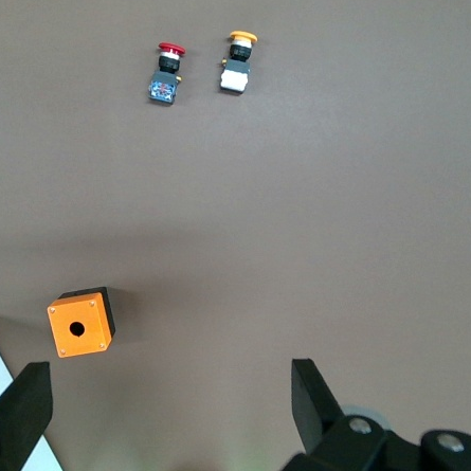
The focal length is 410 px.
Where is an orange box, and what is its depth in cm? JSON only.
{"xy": [82, 320], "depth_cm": 58.2}
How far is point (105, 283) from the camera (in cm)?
63.7
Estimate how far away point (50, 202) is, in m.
0.62
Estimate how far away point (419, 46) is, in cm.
57.8
